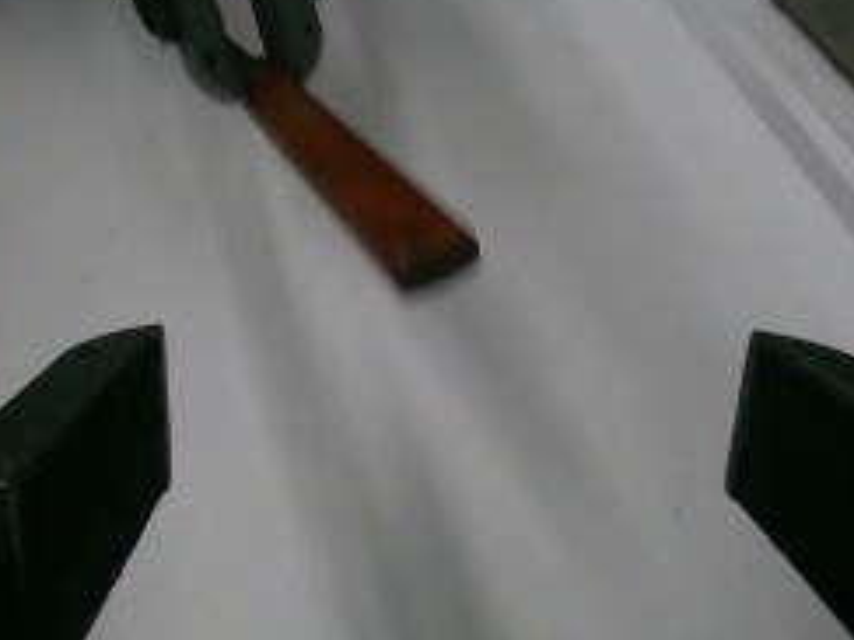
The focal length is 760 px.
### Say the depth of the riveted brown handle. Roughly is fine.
6 inches

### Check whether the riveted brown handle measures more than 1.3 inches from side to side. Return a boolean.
false

